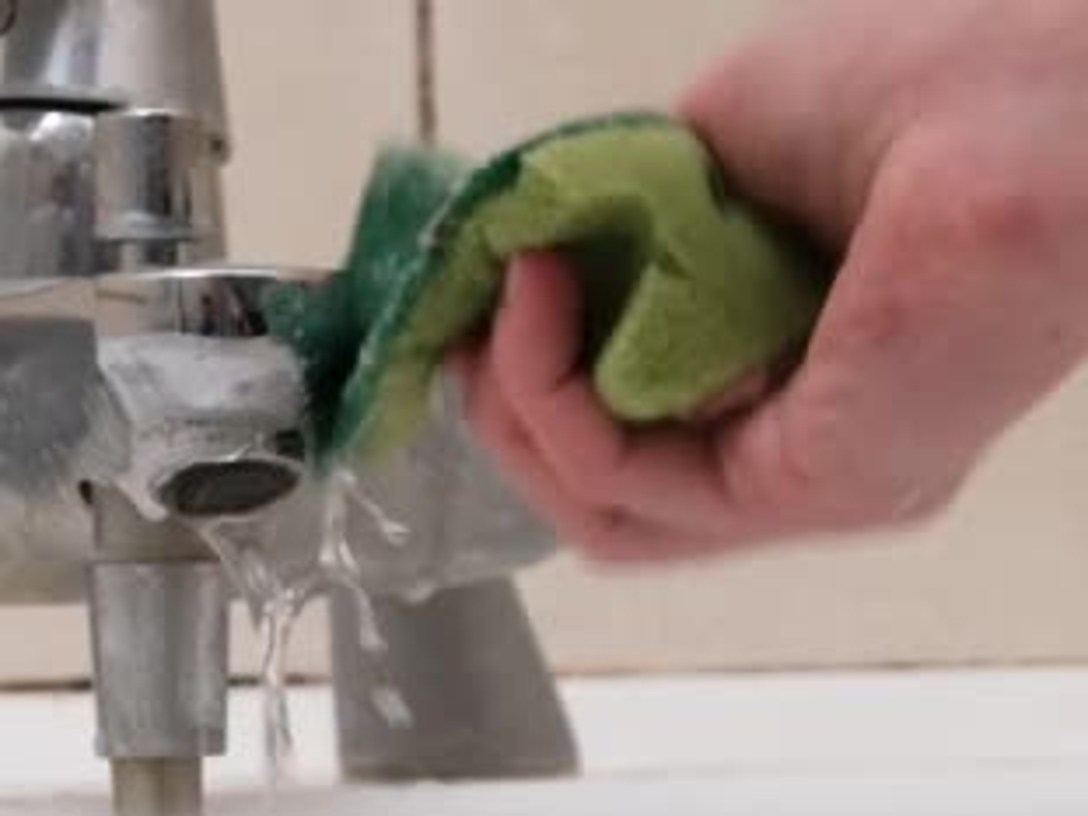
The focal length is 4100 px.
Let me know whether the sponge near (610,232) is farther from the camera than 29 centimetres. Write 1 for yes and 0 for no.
1

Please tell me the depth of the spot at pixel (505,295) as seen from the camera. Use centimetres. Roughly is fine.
approximately 63 centimetres

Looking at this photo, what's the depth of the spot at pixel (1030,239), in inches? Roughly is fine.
approximately 23 inches

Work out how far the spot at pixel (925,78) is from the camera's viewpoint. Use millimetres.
approximately 609 millimetres

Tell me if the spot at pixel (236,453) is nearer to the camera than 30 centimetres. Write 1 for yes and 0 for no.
0

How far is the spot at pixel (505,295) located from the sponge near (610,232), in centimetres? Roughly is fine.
approximately 2 centimetres

